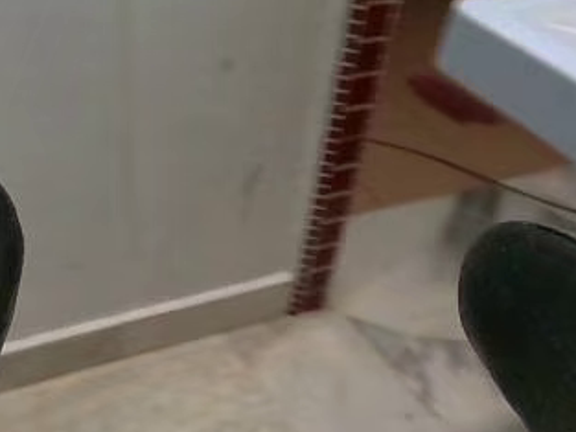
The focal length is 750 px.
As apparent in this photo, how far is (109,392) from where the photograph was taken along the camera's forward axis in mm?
1061

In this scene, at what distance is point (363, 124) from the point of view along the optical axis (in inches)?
41.57

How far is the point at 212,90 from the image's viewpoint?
925mm

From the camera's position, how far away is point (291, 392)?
1122 millimetres

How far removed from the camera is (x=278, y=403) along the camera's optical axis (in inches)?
43.27

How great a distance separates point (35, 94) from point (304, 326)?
0.609m

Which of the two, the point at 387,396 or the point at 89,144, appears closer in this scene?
the point at 89,144

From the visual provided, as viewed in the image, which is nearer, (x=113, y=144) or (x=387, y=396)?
(x=113, y=144)

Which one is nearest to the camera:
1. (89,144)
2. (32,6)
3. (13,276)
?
(13,276)

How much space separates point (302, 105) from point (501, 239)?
0.928 m

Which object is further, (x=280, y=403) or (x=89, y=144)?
(x=280, y=403)

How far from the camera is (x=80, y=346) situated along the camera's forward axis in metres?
1.051

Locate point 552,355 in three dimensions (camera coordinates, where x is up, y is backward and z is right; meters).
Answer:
(-0.016, -0.089, 0.030)

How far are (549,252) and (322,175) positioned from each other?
99.3 centimetres

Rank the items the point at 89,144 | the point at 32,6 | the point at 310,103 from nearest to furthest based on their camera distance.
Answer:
the point at 32,6 → the point at 89,144 → the point at 310,103

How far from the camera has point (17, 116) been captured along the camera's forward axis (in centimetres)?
81.5

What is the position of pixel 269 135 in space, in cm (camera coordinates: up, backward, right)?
(11.0, -101.5, -2.7)

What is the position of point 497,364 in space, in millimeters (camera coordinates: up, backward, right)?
(-19, -102, 27)

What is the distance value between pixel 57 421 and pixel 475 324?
1.001 meters

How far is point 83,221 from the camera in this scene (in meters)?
0.939

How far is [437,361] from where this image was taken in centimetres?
122.1

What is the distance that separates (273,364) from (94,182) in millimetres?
423

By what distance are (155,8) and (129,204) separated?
10.45 inches
